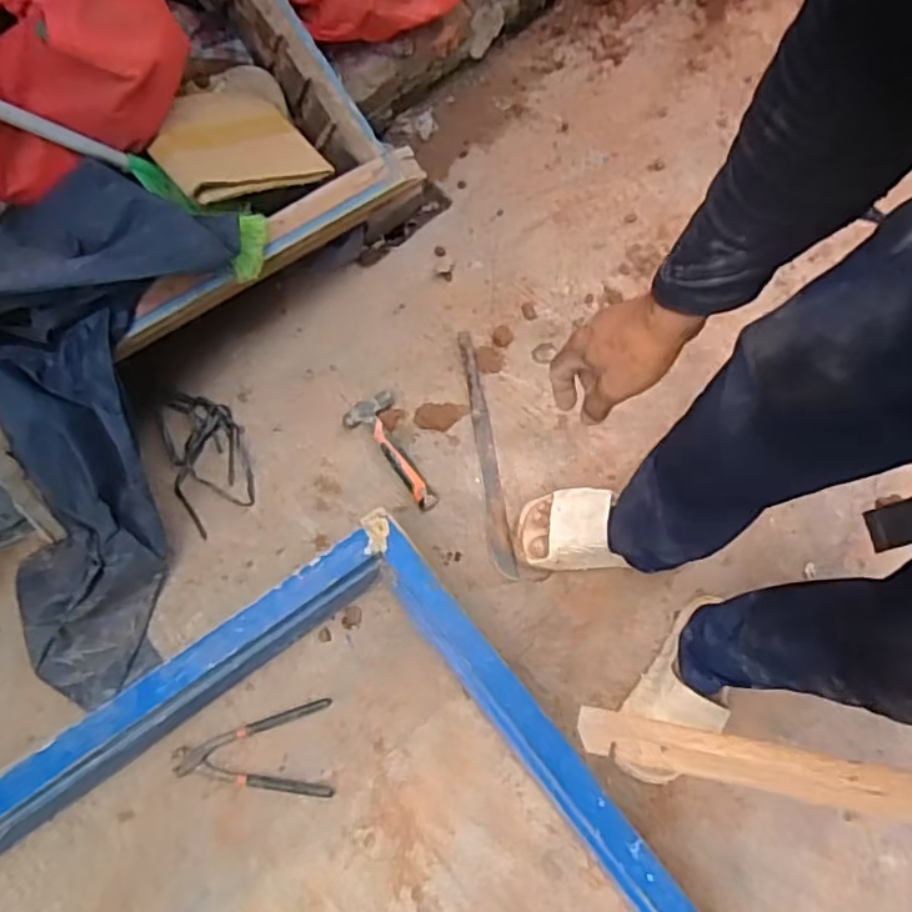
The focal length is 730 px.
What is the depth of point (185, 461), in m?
1.141
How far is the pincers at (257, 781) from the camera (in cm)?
101.1
